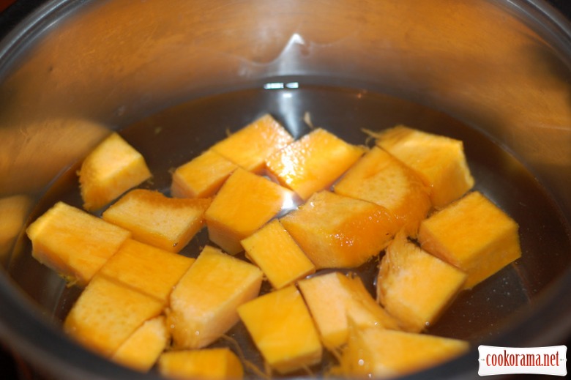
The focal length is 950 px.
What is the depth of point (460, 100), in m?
0.407
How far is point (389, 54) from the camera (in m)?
0.409
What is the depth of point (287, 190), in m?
0.376
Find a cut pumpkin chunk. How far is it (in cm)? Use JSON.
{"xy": [340, 230], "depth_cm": 35.0}
